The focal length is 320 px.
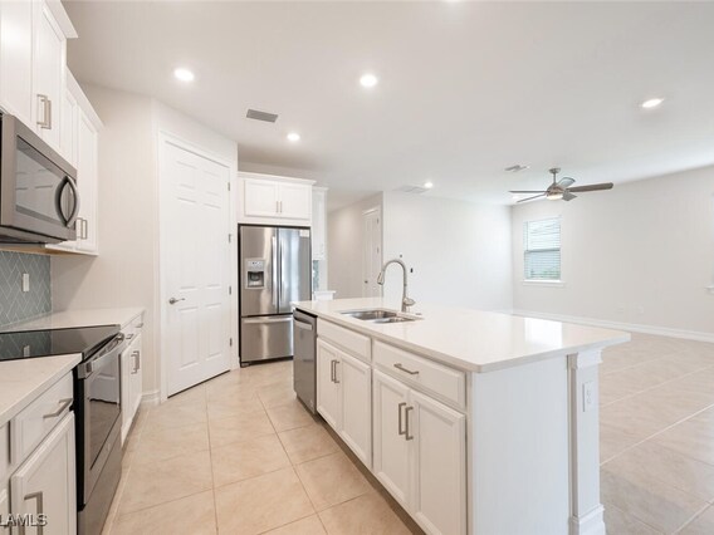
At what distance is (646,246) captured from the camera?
17.9 feet

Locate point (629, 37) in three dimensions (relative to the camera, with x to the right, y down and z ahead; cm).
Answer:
(182, -154, 212)

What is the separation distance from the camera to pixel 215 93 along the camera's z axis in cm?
284

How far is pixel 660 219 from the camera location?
17.4 ft

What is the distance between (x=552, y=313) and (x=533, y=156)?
4142 millimetres

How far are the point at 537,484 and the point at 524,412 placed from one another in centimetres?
30

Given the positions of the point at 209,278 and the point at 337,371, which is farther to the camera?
the point at 209,278

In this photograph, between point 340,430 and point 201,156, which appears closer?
point 340,430

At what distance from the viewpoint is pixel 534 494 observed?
49.1 inches

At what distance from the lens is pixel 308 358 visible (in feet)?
8.50

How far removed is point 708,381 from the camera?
324cm

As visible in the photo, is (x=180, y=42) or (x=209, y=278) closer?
(x=180, y=42)

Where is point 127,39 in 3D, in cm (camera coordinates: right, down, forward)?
(-154, -153, 219)

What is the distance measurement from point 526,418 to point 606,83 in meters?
2.95

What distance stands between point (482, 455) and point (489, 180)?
5.38 metres

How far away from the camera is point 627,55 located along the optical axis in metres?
2.30

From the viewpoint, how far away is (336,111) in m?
3.17

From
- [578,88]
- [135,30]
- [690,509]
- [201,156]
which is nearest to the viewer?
[690,509]

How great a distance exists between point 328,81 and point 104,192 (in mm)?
2110

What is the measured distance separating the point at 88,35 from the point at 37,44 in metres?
0.94

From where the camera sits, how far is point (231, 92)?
9.27 ft

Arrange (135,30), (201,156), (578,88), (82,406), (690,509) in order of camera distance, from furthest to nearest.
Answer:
(201,156) → (578,88) → (135,30) → (690,509) → (82,406)

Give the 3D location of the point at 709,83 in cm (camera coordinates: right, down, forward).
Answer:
(294, -153, 263)
